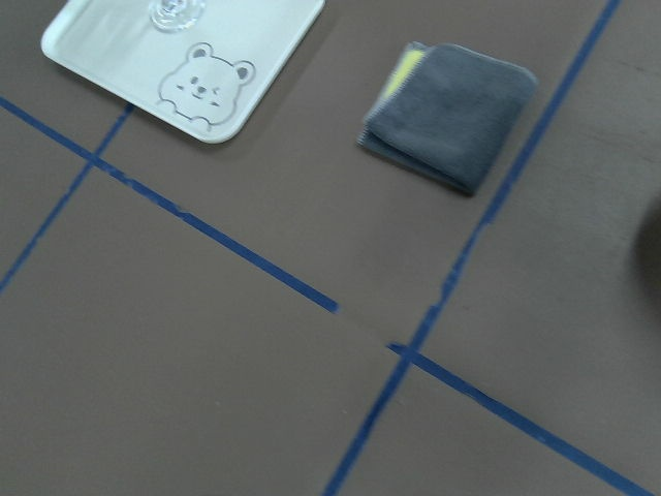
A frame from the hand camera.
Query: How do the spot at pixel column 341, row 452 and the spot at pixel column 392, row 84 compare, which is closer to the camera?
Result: the spot at pixel column 341, row 452
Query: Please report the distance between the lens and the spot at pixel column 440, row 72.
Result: ~45.6 centimeters
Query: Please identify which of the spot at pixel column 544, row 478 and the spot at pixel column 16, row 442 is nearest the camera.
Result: the spot at pixel column 544, row 478
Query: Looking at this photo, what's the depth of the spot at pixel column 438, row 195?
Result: ~42.6 centimeters
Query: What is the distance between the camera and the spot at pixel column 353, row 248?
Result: ~42.7 centimeters
